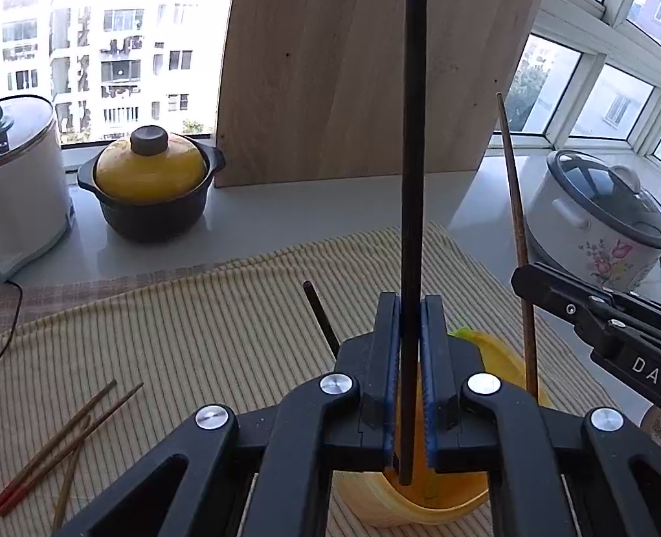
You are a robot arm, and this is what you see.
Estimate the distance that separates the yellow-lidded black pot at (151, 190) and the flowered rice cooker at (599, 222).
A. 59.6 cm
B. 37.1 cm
A
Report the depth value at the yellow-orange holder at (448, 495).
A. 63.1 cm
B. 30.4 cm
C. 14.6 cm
B
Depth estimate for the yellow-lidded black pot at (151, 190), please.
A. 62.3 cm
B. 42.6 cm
B
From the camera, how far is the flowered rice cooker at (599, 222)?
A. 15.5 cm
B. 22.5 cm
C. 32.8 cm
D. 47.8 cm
D
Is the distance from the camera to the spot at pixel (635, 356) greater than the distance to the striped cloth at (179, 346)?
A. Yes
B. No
B
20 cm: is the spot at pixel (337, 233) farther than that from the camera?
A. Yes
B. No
A
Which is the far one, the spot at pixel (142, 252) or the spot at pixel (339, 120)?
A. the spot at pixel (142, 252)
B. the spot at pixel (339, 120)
B
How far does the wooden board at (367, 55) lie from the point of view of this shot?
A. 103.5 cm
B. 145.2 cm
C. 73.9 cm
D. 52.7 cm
D
